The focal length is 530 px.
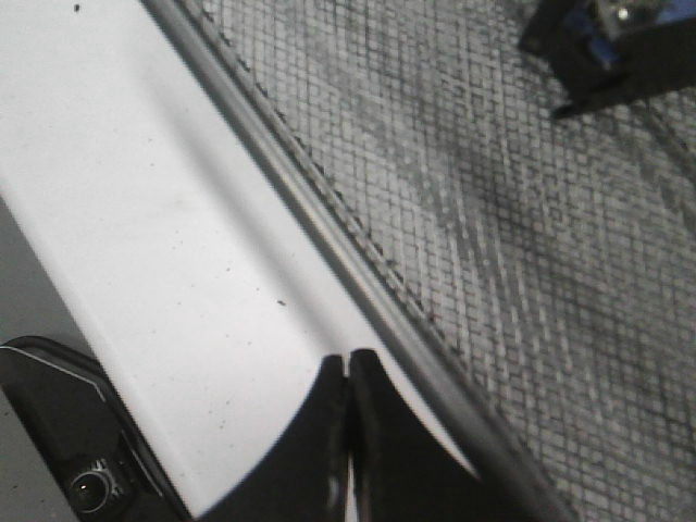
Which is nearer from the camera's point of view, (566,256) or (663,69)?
(663,69)

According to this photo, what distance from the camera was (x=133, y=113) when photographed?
20.7 centimetres

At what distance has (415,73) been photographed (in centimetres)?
20.6

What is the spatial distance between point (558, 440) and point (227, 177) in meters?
0.150

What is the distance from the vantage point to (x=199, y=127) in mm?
206

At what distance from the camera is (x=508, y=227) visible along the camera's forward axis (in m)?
0.194

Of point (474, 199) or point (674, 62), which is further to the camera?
point (474, 199)

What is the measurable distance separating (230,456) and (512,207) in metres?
0.131

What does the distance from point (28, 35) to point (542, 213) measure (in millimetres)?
208

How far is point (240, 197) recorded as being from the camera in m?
0.199

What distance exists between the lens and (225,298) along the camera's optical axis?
190 mm

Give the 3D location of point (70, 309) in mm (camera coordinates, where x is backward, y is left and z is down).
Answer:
(-188, 95, 21)

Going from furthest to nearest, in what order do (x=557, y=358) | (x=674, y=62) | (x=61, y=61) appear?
(x=61, y=61) > (x=557, y=358) > (x=674, y=62)

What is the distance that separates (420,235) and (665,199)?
90mm

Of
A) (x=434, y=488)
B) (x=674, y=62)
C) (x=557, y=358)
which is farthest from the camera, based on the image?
(x=557, y=358)

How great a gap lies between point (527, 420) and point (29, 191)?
0.194 m

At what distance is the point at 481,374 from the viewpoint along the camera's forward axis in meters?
0.188

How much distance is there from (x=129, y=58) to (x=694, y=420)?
0.248 meters

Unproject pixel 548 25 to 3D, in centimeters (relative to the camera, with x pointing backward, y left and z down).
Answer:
(-9.4, -3.6, -3.9)

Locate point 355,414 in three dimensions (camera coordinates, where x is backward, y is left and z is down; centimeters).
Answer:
(-8.8, -0.2, 2.7)

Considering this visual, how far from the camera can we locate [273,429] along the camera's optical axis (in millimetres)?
181

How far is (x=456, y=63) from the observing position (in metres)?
0.207

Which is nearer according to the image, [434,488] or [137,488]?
[434,488]
